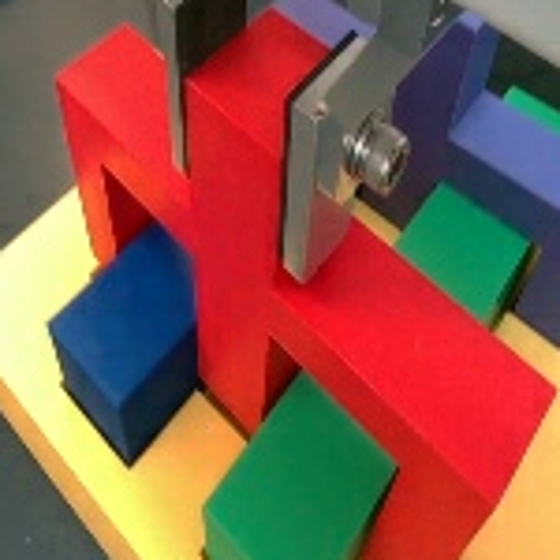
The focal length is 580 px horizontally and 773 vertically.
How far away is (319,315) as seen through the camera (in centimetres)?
14.8

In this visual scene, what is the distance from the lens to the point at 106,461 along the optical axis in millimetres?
196

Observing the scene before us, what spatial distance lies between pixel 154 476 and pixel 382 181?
0.119 metres

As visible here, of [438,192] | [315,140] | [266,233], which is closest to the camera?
[315,140]

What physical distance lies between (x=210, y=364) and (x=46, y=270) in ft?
0.282

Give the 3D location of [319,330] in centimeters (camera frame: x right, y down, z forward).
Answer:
(0.9, 0.9, 14.6)

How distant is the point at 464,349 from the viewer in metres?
0.146

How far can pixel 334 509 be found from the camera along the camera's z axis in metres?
0.164

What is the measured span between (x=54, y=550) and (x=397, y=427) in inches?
6.42

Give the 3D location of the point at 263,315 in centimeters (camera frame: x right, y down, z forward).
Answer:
(-0.5, 0.7, 16.1)

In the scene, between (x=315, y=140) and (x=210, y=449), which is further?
(x=210, y=449)

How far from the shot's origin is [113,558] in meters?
0.224

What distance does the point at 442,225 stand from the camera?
0.733 ft

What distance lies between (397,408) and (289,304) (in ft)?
0.108

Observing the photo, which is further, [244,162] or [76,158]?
[76,158]

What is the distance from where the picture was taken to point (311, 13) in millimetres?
261

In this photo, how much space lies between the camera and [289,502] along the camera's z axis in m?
0.164

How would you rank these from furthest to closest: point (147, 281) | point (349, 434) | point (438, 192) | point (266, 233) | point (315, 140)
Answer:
point (438, 192) → point (147, 281) → point (349, 434) → point (266, 233) → point (315, 140)

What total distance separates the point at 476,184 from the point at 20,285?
0.181 meters

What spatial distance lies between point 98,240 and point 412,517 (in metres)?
0.142

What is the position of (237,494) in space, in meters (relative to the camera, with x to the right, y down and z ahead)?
(-0.012, 0.046, 0.164)

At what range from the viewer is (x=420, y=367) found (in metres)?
0.143

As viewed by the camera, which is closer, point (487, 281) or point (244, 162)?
point (244, 162)
